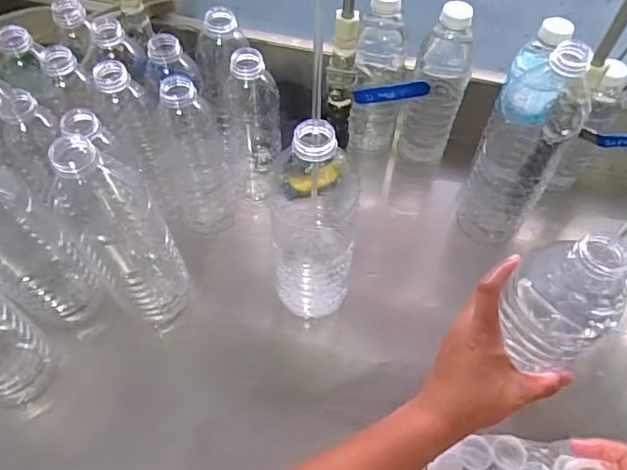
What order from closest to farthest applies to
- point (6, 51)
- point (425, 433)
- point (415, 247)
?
point (425, 433) → point (6, 51) → point (415, 247)

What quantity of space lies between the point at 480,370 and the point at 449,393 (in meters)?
0.030

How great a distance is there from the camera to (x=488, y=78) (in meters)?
0.632

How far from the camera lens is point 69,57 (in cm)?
50.4

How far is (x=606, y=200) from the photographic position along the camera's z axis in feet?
2.325

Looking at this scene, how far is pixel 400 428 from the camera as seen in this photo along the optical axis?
1.283ft

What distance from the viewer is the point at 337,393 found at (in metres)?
0.536

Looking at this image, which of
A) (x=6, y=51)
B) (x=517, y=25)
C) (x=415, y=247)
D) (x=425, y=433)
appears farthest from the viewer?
(x=415, y=247)

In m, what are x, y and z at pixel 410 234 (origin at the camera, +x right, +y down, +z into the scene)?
(0.159, -0.001, 0.861)

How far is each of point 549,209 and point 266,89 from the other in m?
0.416

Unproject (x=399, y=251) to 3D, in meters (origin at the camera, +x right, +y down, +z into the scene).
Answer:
(0.143, 0.027, 0.869)

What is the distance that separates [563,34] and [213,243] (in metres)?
0.449

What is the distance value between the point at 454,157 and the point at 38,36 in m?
0.546

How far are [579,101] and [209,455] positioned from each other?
519 mm

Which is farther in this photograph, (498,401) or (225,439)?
(225,439)

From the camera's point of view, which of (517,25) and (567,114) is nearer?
(567,114)

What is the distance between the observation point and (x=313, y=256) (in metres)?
0.545

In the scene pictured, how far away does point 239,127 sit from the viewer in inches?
23.39

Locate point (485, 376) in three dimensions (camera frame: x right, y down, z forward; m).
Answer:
(0.133, 0.109, 0.405)

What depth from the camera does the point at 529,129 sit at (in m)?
0.586

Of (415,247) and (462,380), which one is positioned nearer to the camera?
(462,380)

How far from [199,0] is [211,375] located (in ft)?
1.721

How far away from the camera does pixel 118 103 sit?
50.3 cm
